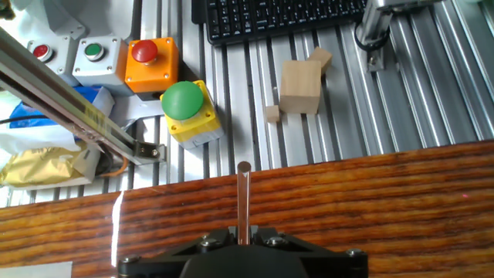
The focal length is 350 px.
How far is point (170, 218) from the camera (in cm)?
50.4
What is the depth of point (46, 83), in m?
0.33
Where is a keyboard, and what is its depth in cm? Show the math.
Position in the image: (242, 20)
Opposite edges: (206, 22), (350, 22)
Size in the image = 350 - 206 = 144 px
Physical size ~ 24.5 cm
Distance from the camera = focal length * physical size / size in the image = 350 * 24.5 / 144 = 59.5 cm
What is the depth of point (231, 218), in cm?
49.1
